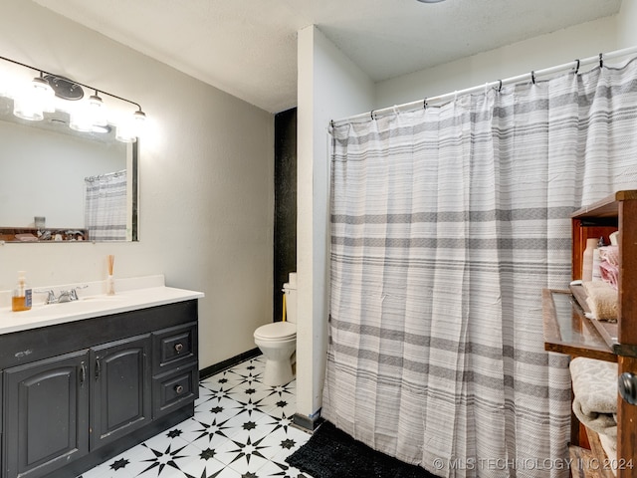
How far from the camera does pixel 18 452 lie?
1302mm

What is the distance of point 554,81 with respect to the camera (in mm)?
1356

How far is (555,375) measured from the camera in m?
1.29

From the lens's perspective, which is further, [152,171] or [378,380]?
[152,171]

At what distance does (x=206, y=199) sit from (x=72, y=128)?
38.8 inches

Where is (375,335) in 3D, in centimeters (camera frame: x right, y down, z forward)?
(34, 57, 179)

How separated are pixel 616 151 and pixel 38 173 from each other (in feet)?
9.35

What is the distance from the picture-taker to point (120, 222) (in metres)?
2.06

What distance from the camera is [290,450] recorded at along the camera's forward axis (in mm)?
1732

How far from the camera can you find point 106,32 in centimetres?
194

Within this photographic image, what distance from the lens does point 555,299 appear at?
3.30ft

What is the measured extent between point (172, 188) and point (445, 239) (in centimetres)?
199

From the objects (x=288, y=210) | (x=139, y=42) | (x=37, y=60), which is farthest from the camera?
(x=288, y=210)

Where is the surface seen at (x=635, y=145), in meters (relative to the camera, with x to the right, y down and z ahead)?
(1.25, -0.37, 1.19)

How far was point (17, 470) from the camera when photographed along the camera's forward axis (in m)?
1.30

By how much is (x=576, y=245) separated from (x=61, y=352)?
2360 millimetres

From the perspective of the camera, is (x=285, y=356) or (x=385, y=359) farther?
(x=285, y=356)

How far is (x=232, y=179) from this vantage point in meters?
2.81

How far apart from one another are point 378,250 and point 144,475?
1.71 meters

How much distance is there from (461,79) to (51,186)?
2.78 metres

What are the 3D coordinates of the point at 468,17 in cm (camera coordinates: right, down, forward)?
(88, -130, 178)

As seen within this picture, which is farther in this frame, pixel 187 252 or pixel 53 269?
pixel 187 252

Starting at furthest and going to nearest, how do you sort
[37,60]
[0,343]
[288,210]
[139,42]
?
[288,210], [139,42], [37,60], [0,343]
